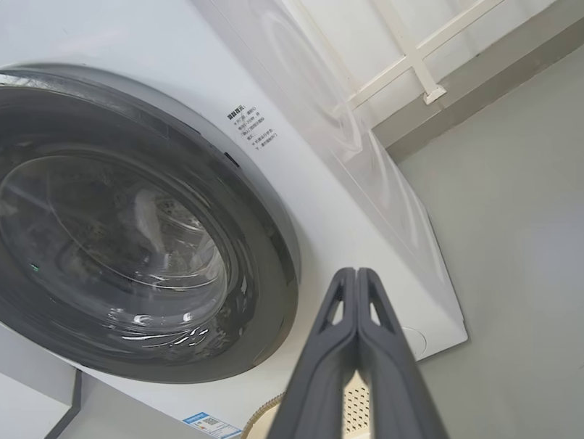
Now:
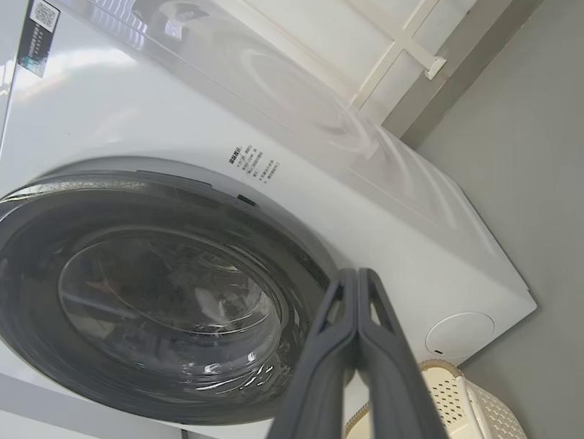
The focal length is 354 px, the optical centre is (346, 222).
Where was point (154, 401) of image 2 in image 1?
[65, 338]
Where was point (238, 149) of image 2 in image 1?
[241, 108]
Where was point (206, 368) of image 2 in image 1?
[135, 318]
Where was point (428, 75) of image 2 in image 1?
[426, 100]
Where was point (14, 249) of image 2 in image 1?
out of view
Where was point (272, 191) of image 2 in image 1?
[260, 159]
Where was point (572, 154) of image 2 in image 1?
[534, 211]
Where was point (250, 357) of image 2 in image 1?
[186, 317]
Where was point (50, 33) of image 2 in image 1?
out of view
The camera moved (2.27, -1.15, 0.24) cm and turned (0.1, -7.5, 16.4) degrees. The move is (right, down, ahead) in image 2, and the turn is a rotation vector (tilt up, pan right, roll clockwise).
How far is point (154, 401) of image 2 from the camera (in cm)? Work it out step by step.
Same point in image 1: (65, 338)
Lens distortion: too large to triangulate
Estimated depth ≈ 53.8 cm
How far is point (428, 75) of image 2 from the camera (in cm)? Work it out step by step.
Same point in image 1: (426, 100)
Lens distortion: small
Corrected for the turn = (426, 100) rotated by (-0.1, 7.5, -16.4) degrees = (436, 72)
Parallax in x = 436 - 428 = 8 px, too small to triangulate
Estimated depth ≈ 102.2 cm
